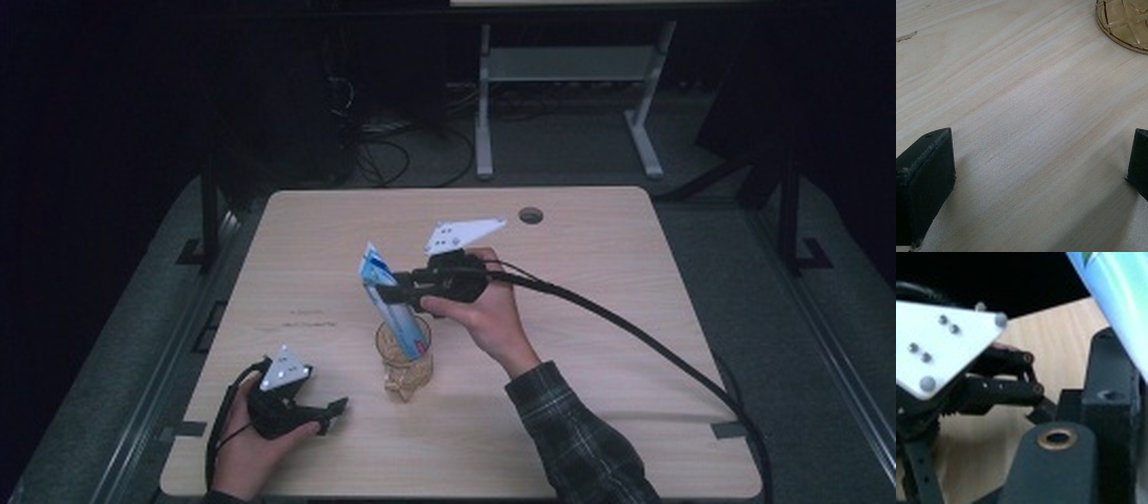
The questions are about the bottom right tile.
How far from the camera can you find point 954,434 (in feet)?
1.218

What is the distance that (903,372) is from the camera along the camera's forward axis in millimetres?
225

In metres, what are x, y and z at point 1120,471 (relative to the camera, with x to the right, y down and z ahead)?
(0.016, 0.015, 0.076)

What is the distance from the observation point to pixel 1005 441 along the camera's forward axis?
0.352 meters

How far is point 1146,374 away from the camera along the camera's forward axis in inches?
3.26

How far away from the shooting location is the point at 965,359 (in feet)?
0.778

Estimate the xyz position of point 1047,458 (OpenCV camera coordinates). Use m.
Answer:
(0.004, 0.011, 0.066)

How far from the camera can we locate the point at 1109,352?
0.088 m

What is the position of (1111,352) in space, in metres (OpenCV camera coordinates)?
(0.016, -0.005, 0.088)

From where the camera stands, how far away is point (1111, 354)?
0.285 ft

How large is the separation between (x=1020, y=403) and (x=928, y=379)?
0.097m

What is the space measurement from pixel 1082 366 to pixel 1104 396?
30.9 centimetres

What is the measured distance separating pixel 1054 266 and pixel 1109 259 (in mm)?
907

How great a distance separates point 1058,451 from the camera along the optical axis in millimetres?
67

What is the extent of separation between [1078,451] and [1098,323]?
36.0 cm

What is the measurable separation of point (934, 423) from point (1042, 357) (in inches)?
5.60

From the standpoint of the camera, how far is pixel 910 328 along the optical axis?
232 millimetres
